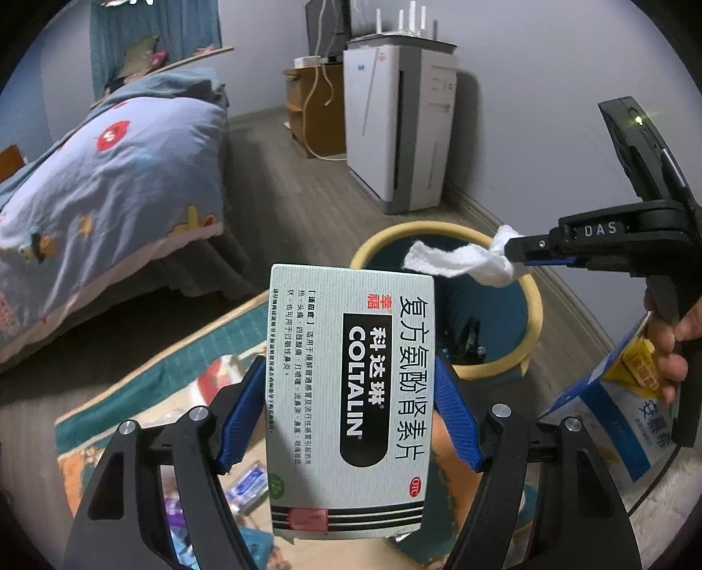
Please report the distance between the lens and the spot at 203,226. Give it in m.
0.357
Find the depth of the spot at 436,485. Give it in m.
0.192
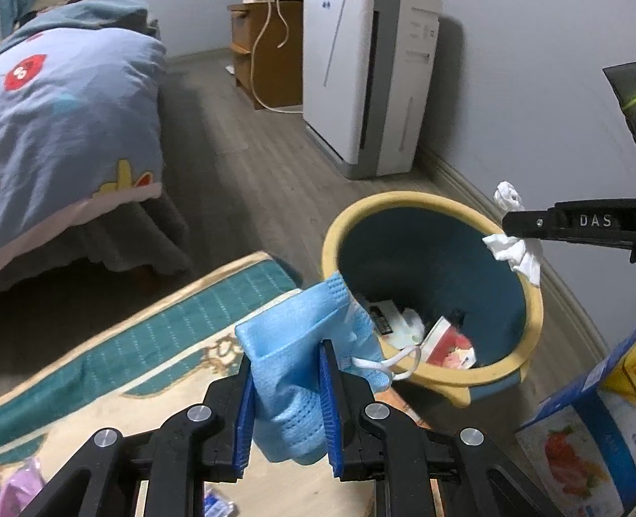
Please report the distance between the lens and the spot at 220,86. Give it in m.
1.543
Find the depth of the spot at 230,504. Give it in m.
0.172
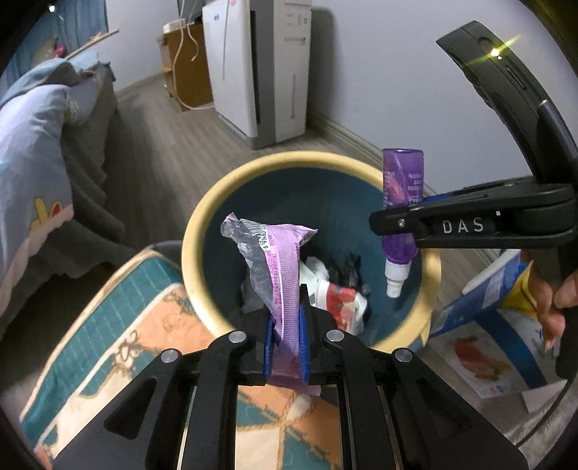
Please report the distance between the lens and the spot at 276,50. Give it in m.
0.475
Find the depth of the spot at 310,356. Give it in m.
0.072
